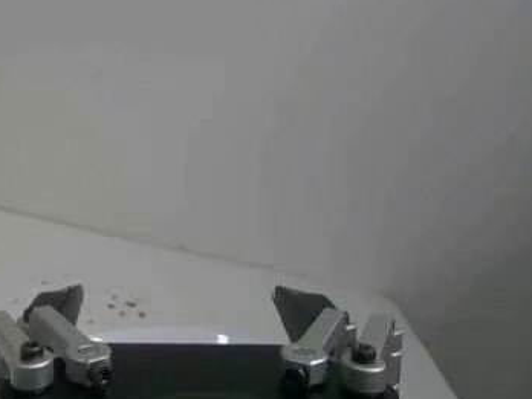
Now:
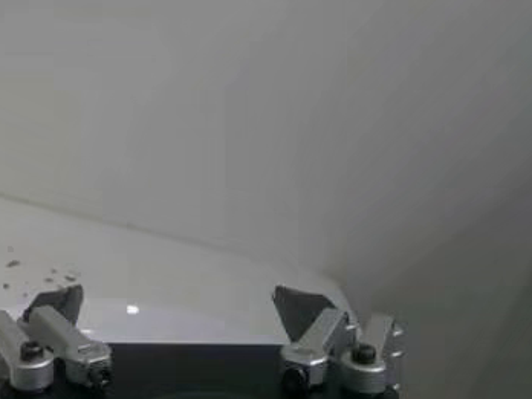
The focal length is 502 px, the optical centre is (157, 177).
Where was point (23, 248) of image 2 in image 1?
[80, 274]
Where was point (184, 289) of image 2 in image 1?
[243, 313]
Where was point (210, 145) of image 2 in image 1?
[261, 167]
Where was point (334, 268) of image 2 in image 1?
[390, 288]
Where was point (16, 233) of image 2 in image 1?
[71, 258]
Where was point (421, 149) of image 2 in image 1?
[479, 165]
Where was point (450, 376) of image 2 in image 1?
out of view
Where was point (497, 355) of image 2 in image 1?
out of view
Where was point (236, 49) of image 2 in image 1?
[286, 70]
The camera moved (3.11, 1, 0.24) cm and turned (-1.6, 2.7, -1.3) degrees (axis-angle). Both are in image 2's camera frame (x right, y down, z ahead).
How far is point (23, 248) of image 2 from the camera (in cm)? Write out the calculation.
In image 1: (80, 274)
Lens distortion: small
Without the rotation = (80, 274) rotated by (1.6, -2.7, 1.3) degrees = (54, 258)
Parallax in x = 54 - 23 = 31 px
Pixels from centre = 54 - 157 = -103 px
Depth = (focal length × move right - pixels from centre × move ahead) / parallax = (502 × 3.11 - (-103) × 0.24) / 31 = (1561.22 - (-24.72)) / 31 = 1585.94 / 31 = 51.2 cm
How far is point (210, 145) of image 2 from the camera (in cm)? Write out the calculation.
In image 1: (261, 167)
Lens distortion: small
Without the rotation = (261, 167) rotated by (1.6, -2.7, 1.3) degrees = (237, 155)
Parallax in x = 237 - 210 = 27 px
Pixels from centre = 237 - 157 = 80 px
Depth = (focal length × move right - pixels from centre × move ahead) / parallax = (502 × 3.11 - 80 × 0.24) / 27 = (1561.22 - 19.2) / 27 = 1542.02 / 27 = 57.1 cm
